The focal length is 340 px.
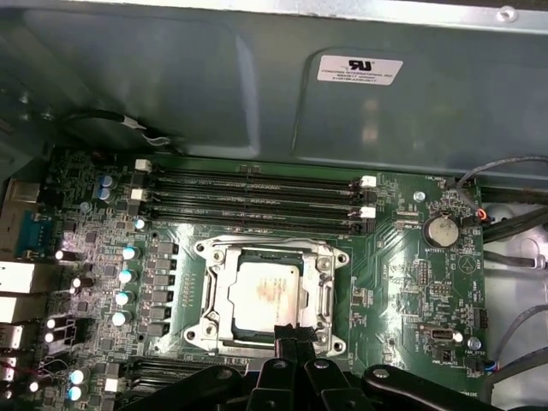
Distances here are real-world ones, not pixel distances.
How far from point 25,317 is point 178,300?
8.9 centimetres

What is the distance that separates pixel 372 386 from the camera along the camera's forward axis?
102mm

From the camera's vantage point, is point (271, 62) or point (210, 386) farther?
point (271, 62)

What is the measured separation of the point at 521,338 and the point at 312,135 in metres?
0.201

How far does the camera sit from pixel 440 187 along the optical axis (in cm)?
23.5

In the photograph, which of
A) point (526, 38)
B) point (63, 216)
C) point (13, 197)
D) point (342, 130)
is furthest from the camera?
point (63, 216)

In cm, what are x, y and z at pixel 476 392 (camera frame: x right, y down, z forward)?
(12.8, 11.5, 21.1)

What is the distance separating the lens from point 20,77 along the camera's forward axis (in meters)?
0.154

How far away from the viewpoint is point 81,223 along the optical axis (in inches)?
8.99

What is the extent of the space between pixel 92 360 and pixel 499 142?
0.899 ft

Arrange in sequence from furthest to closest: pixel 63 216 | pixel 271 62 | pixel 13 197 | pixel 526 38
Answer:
pixel 63 216
pixel 13 197
pixel 271 62
pixel 526 38

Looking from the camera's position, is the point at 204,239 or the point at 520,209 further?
the point at 520,209

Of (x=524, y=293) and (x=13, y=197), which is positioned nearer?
(x=13, y=197)

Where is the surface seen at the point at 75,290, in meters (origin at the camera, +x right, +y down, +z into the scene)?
(-0.128, 0.052, 0.217)

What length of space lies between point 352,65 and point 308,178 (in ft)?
0.361

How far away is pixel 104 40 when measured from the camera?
0.128 m

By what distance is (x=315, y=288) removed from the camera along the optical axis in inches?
8.45

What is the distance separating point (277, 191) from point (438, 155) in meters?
0.104

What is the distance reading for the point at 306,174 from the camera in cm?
23.4

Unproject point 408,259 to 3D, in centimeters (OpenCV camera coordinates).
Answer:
(9.0, 3.3, 22.6)

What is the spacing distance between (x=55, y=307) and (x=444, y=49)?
254 mm

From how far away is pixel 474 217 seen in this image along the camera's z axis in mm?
218

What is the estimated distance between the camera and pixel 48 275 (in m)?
0.208
